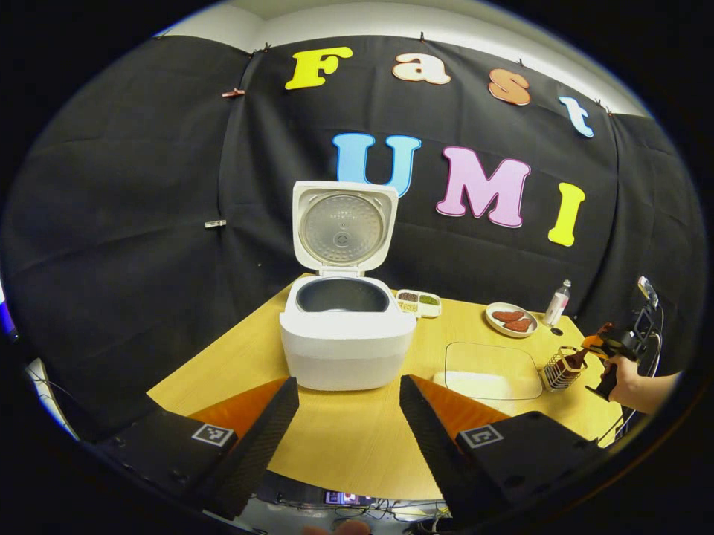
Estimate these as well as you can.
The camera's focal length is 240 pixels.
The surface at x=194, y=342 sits 0.83 meters from the camera.
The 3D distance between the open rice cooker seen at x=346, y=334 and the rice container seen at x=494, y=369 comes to 0.42 meters.
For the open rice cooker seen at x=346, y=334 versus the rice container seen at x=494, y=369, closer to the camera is the open rice cooker.
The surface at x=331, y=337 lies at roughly 0.33 meters from the camera.
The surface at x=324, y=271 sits 0.60 meters from the camera.
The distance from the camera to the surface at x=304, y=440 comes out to 0.27 meters.
